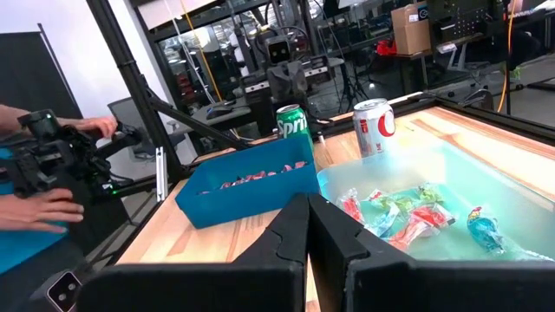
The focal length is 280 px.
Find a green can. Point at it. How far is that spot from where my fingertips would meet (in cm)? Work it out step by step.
Where the fingertips would meet: at (310, 204), depth ≈ 10.9 cm
Green can: at (291, 118), depth ≈ 61.9 cm
Forward = object depth - fingertip depth = 61.9 - 10.9 = 51.0 cm
Right of the fingertips ≈ 0.8 cm
Down from the fingertips ≈ -10.2 cm
Straight-line distance = √(forward² + right² + down²) = √(51.0² + 0.8² + (-10.2)²) = 52.0 cm
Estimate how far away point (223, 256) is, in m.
0.407
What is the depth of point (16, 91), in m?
1.838
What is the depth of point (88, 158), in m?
0.766
